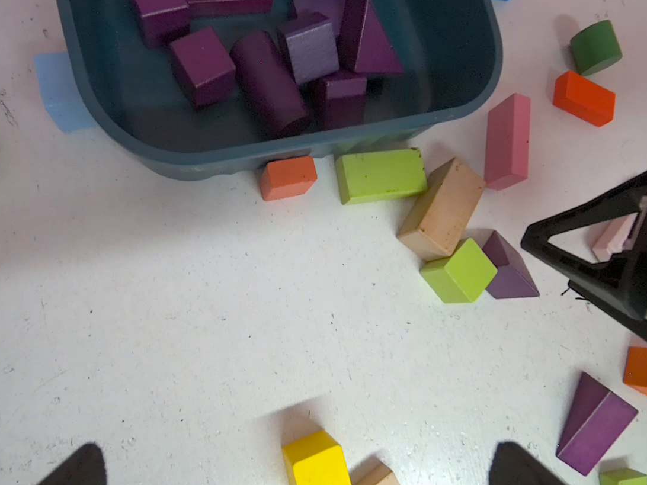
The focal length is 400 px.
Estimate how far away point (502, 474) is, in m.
0.091
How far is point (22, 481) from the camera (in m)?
0.204
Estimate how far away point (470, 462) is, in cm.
26.7
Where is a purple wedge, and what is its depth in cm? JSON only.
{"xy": [595, 428], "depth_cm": 27.9}
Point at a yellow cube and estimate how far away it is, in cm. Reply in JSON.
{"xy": [317, 477], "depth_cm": 21.3}
